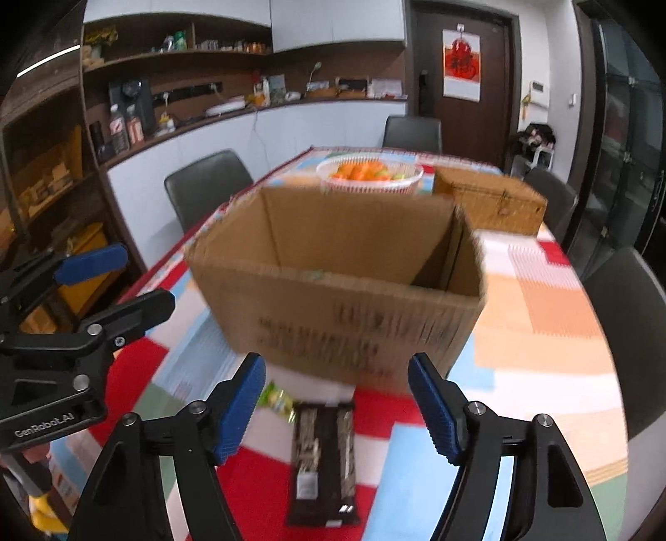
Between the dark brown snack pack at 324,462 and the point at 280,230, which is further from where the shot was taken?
the point at 280,230
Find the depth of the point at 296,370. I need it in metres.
about 0.261 m
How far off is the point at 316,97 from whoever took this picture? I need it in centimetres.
about 166.3 cm
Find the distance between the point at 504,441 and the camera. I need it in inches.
about 2.3 in
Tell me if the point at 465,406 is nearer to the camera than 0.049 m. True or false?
false
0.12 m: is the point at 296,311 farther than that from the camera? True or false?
true
